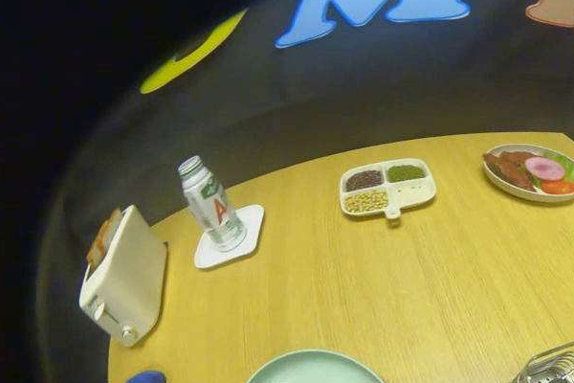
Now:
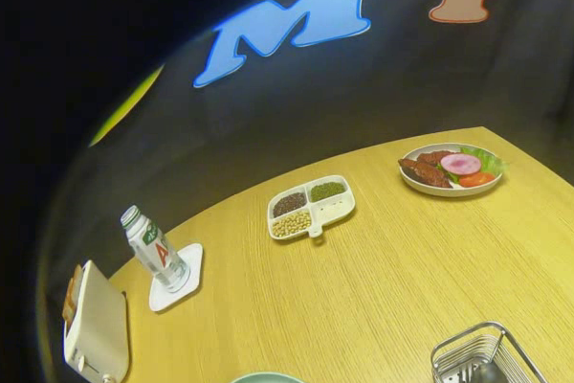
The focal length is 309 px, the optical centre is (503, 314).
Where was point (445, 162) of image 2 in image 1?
[529, 164]
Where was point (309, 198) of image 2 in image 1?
[386, 178]
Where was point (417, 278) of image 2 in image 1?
[497, 279]
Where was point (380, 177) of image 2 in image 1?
[461, 169]
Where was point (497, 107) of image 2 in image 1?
out of view
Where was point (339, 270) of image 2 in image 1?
[413, 257]
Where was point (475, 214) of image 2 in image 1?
[557, 223]
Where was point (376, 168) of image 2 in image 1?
[458, 158]
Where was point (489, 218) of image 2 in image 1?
[569, 229]
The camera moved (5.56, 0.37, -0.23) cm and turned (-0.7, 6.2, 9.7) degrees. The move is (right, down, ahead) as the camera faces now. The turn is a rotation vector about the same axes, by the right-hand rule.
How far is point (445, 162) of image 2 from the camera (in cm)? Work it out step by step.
In image 1: (529, 164)
Lens distortion: too large to triangulate
Depth by eye ≈ 54.7 cm
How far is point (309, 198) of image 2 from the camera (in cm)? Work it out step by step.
In image 1: (386, 178)
Lens distortion: too large to triangulate
Depth by eye ≈ 43.9 cm
